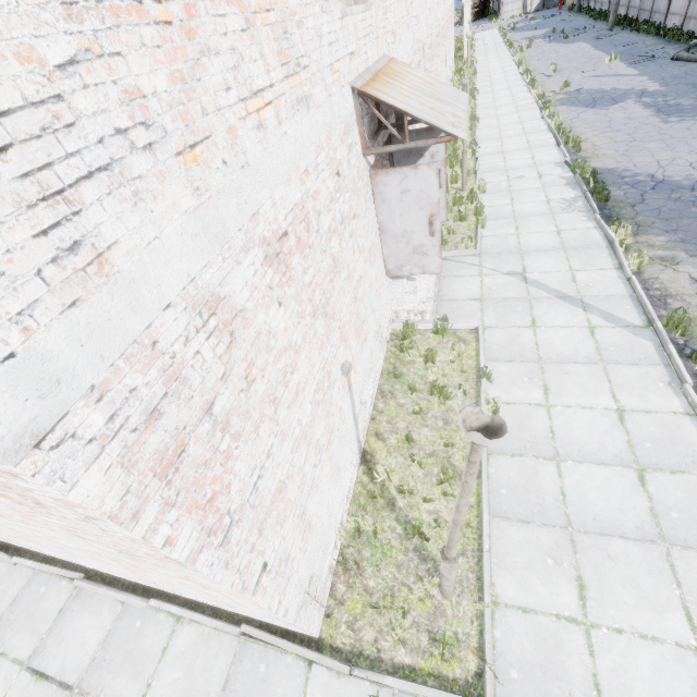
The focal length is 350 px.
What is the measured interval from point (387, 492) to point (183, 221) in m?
4.75

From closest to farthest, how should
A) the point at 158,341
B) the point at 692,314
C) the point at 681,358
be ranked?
the point at 158,341
the point at 681,358
the point at 692,314

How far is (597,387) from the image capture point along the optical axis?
5953 millimetres

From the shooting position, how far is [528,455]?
5.37m

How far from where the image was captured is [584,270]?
8.17 metres

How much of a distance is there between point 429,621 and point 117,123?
5500 mm

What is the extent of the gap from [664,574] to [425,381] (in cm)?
405

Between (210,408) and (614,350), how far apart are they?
7093 mm

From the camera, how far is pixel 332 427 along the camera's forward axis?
4.68 m

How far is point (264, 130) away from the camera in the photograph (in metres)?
3.00

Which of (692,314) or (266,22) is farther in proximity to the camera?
(692,314)

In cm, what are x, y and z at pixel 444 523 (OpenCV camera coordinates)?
(137, 248, 495)

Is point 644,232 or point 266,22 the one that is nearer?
point 266,22

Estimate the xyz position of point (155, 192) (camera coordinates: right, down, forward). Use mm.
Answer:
(-1095, -885, 1974)

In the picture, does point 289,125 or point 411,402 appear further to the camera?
point 411,402

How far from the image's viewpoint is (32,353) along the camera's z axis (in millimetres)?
1427

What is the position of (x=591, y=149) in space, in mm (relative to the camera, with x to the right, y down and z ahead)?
(9014, -7361, 12906)

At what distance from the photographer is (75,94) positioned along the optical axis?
1568 mm

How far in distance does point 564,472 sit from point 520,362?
2.22m

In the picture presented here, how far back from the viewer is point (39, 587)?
219 inches

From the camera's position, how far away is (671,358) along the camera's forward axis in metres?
5.96

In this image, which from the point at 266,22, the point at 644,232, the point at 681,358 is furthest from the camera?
the point at 644,232

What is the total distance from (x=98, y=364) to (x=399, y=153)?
8.06 metres
